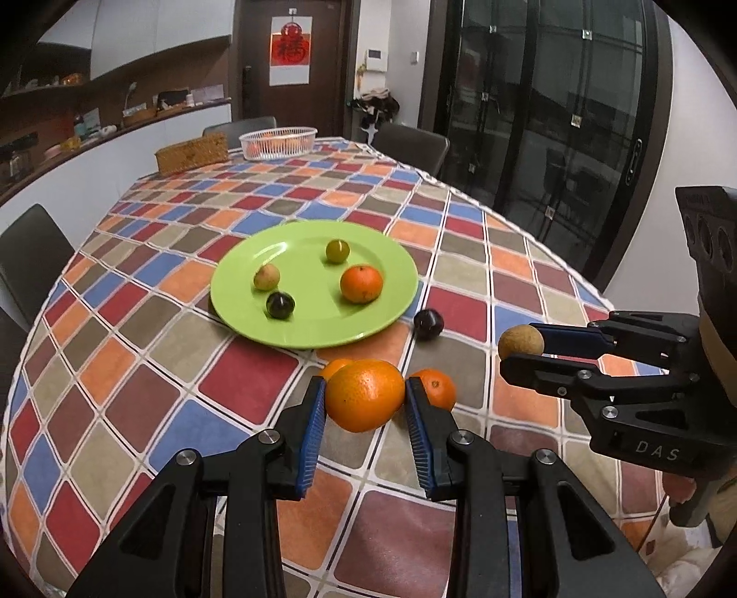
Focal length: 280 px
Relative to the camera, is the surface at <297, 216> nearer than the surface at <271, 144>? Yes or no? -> Yes.
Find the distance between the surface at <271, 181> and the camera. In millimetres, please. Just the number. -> 567
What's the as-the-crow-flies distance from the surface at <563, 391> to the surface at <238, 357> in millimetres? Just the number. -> 234
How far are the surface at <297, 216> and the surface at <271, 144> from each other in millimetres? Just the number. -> 495
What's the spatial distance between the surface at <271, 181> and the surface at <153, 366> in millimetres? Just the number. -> 500
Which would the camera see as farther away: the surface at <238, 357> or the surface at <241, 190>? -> surface at <241, 190>
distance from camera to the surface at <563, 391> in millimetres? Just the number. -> 104
